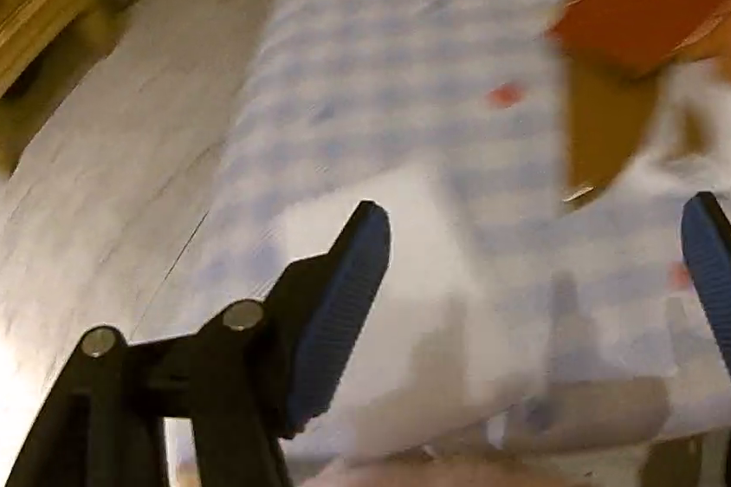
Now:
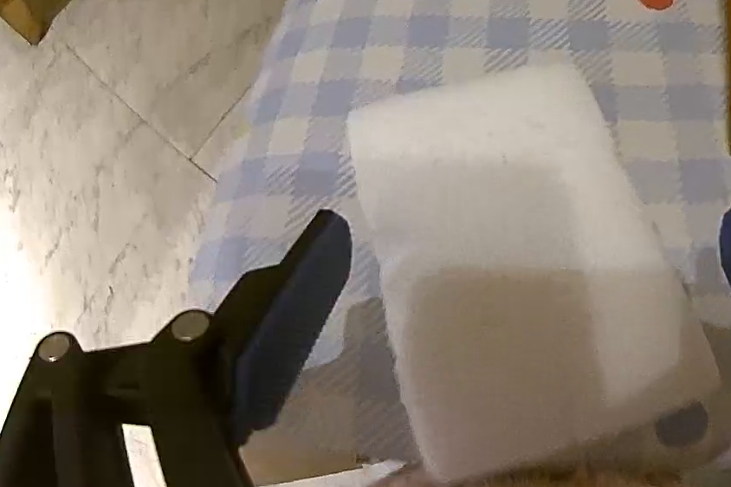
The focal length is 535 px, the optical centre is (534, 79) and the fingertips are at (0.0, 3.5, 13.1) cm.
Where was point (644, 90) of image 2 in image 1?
[497, 171]
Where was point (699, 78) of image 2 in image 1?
[542, 155]
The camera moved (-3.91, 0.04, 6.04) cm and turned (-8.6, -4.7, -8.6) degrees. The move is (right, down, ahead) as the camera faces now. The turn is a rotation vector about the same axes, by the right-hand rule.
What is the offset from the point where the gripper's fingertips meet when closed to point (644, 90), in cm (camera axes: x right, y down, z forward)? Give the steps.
Same point in image 1: (497, 171)
Lens distortion: small
Corrected for the turn = (497, 171) rotated by (8.6, 4.7, 8.6) degrees = (534, 87)
Disparity in x = 534 - 644 = -110 px
Pixels from centre = 534 - 534 = 0 px
Depth = (focal length · move right - pixels from centre · move ahead) / disparity = (535 · (-3.91) - 0 · 6.04) / (-110) = (-2091.85 - 0) / (-110) = -2091.85 / (-110) = 19.0 cm
Right of the camera = (x - centre x) · depth / focal length = (644 - 534) · 19.0 / 535 = 3.9 cm
Down from the camera = (y - centre y) · depth / focal length = (90 - 79) · 19.0 / 535 = 0.4 cm
From the fingertips = (right, down, depth) - fingertips = (3.9, 0.4, 19.0) - (0.0, 3.5, 13.1) = (3.9, -3.1, 5.9) cm
Between the fingers? no
